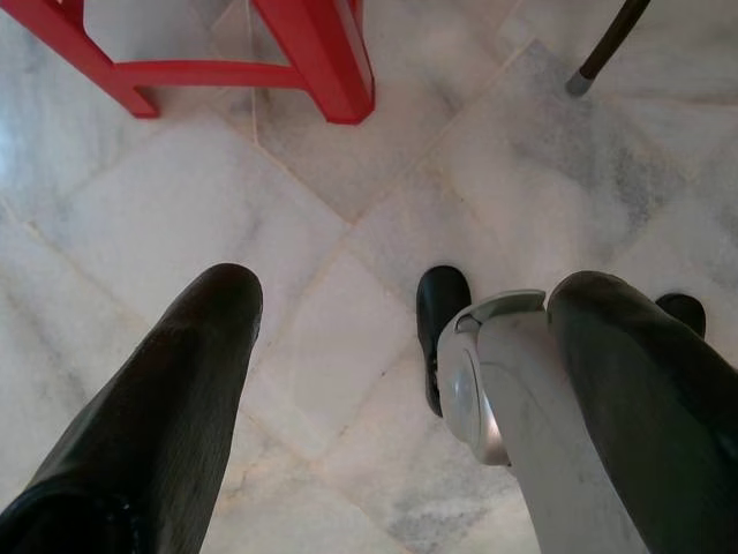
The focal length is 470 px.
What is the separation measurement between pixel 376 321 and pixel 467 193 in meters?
0.207

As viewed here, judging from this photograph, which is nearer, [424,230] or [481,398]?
[481,398]

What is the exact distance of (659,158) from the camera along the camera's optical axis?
592mm

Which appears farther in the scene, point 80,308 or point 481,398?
point 80,308

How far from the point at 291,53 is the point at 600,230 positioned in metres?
0.436

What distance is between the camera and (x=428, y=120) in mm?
610

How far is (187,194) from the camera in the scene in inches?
24.74

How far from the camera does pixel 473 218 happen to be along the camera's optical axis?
0.613 metres

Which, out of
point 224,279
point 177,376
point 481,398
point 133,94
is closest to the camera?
point 177,376

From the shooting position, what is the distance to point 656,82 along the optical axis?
0.586 meters

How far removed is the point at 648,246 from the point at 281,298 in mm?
485

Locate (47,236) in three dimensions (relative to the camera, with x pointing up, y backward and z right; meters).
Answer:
(0.059, -0.647, -0.458)

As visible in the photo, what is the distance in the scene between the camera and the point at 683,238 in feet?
1.952

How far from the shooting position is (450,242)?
61.3 cm

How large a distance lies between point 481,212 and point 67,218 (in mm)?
571

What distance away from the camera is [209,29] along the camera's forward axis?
61.8 cm

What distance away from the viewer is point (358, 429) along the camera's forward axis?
2.037 ft

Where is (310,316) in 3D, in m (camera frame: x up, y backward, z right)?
(-0.052, -0.618, -0.083)

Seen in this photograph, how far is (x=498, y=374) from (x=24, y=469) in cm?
73.1

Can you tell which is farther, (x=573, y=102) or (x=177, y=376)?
(x=573, y=102)

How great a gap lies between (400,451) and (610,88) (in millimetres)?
547

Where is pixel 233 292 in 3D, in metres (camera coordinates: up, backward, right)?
(-0.003, -0.091, -0.027)

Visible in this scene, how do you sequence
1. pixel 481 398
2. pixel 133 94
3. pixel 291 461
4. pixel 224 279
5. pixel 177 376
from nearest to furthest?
pixel 177 376 → pixel 224 279 → pixel 481 398 → pixel 133 94 → pixel 291 461
